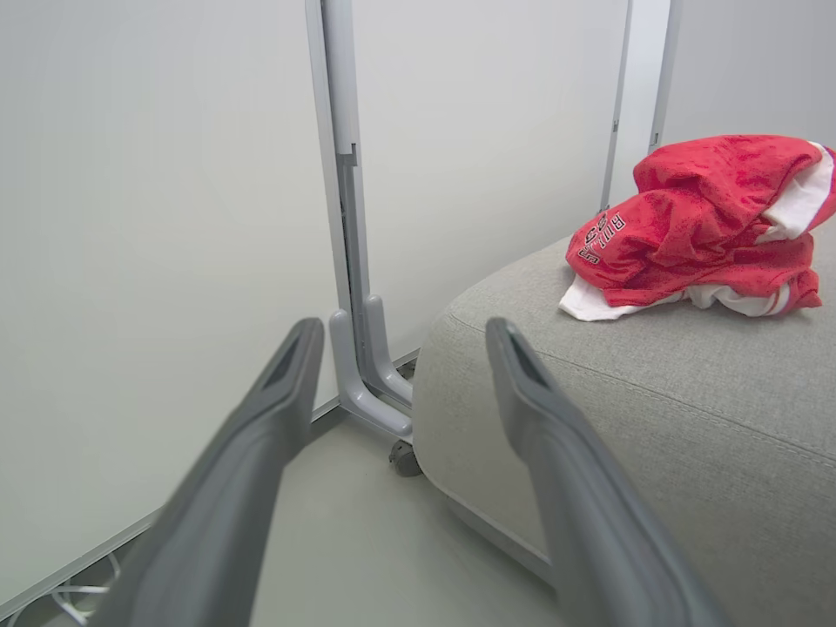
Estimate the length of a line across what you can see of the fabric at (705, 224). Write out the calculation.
Real size ≈ 15.3 cm
Edge pixels: (703, 139), (707, 306)
Size in the image = √((707 − 703)² + (306 − 139)²) = 167 px
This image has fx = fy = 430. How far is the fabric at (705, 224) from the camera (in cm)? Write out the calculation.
Distance from the camera = focal length × real size / size in the image = 430 × 15.3 / 167 = 39.4 cm
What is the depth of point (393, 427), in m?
0.71
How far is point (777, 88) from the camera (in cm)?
109.6
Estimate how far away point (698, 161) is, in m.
0.37
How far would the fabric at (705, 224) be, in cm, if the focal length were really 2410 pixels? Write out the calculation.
Distance from the camera = focal length × real size / size in the image = 2410 × 15.3 / 167 = 220.8 cm
